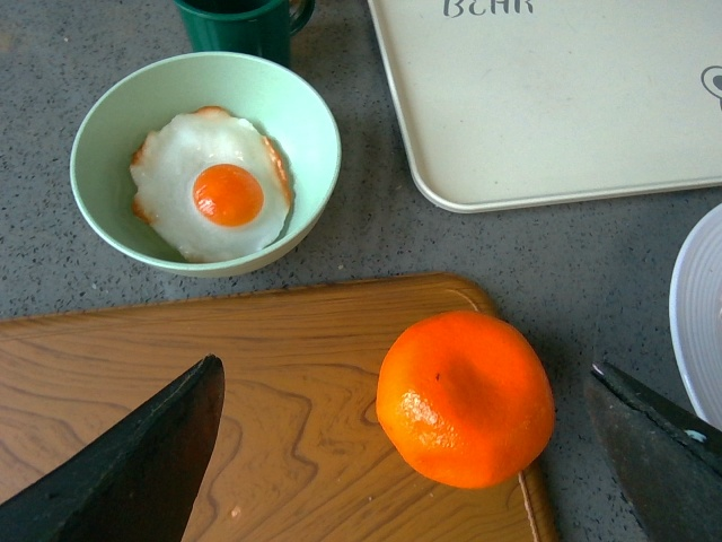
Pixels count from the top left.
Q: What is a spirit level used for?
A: It checks whether a surface is level or upright.
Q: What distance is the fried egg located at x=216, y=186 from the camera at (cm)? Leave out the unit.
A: 24
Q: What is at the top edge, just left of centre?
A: A dark green mug.
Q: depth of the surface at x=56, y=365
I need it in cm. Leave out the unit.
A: 22
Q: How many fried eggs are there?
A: One fried egg.
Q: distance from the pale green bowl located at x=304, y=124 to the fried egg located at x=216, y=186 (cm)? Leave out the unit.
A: 6
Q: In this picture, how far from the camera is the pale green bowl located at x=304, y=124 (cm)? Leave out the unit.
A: 26
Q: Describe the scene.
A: A fried egg sits in a pale green bowl on a speckled grey surface, with a dark green mug behind it. An orange fruit rests on the corner of a brown wood-grain board. A cream tray is at the upper right, and part of a white round dish shows at the right edge.
